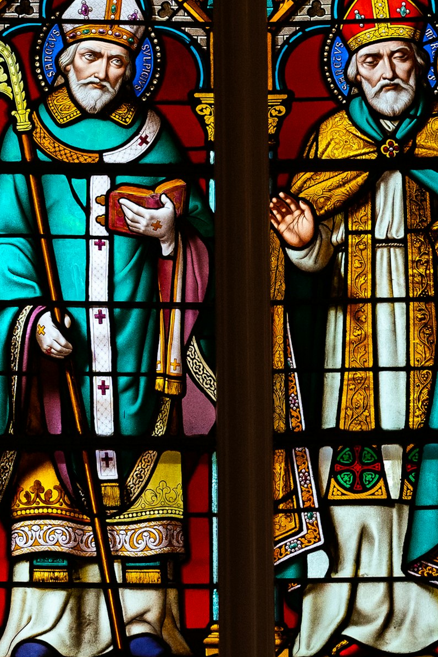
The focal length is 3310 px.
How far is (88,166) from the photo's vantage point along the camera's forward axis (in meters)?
10.0

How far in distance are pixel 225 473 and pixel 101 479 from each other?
1.67 feet

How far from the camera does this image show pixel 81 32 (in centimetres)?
1023

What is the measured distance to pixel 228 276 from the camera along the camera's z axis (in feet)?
30.9

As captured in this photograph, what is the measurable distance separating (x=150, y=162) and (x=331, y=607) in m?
1.56

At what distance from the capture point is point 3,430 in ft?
31.3

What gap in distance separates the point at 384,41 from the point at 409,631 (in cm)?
198

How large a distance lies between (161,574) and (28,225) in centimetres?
120

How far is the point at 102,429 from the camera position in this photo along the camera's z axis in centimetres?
961

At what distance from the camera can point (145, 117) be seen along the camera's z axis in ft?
33.3

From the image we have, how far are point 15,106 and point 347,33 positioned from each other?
1065mm

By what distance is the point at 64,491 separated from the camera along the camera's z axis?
9466 millimetres

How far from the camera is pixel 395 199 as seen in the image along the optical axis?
10019 mm

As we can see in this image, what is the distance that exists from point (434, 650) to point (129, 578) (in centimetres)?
88

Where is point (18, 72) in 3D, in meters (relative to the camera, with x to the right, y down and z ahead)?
(-0.62, -0.79, 10.18)

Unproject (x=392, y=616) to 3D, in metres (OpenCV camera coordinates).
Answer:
(0.49, 0.81, 9.35)

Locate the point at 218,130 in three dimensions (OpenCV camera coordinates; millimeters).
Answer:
(-2, -582, 9693)

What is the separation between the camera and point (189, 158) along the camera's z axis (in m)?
10.1
